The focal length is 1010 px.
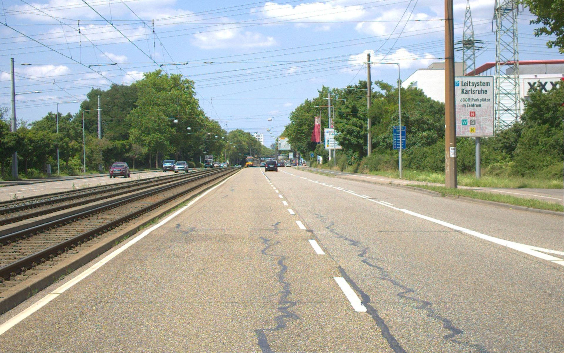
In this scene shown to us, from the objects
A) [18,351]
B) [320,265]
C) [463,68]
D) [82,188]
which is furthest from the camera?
[82,188]

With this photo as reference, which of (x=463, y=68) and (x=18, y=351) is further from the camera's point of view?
(x=463, y=68)

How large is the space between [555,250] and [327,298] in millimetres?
6918

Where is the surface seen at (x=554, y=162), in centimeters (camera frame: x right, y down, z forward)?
(1669, -65, 6121)

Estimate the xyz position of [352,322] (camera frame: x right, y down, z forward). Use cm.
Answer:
(69, 140, 949)

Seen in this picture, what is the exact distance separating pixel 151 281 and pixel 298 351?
4.75 m

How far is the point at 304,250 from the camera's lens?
54.9ft

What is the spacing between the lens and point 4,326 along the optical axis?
29.7 ft

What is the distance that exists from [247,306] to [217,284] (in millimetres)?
1844

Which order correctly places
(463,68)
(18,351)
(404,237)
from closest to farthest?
(18,351) → (404,237) → (463,68)

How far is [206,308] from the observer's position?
10.2 m

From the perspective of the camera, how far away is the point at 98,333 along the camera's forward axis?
346 inches

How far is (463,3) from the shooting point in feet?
144

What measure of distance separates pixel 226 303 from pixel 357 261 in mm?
4803

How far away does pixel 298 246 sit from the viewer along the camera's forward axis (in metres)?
17.4

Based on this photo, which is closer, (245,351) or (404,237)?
(245,351)

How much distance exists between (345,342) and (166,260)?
714cm

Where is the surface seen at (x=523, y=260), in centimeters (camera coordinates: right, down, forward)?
(366, 130, 1511)

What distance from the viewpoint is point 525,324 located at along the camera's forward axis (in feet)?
30.9

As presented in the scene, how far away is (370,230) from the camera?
2126 centimetres

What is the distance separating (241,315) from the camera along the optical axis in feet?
32.2

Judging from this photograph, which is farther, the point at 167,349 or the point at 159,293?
the point at 159,293

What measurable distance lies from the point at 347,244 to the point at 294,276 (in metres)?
5.16
